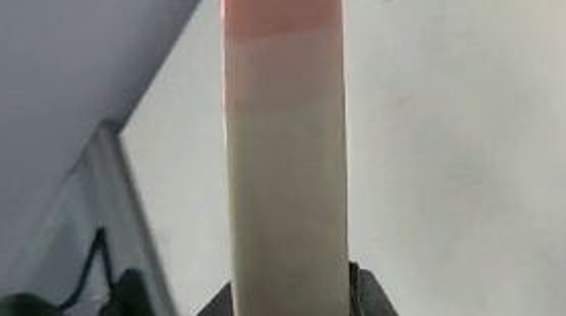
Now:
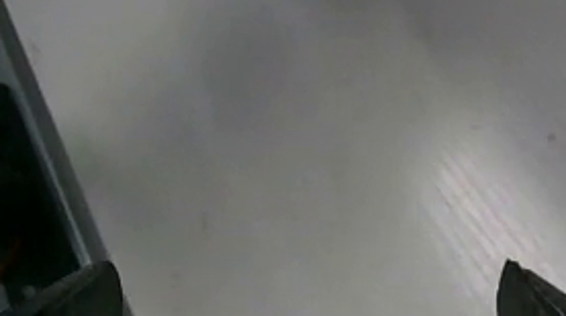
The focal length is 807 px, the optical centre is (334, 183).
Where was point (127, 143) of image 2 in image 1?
out of view
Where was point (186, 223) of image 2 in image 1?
out of view
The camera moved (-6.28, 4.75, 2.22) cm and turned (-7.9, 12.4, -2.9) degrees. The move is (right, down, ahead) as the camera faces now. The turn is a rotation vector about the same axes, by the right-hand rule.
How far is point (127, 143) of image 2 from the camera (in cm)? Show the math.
In image 1: out of view, so can't triangulate
Depth ≈ 55.3 cm
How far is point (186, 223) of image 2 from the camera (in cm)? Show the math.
In image 1: out of view, so can't triangulate
Depth ≈ 50.9 cm
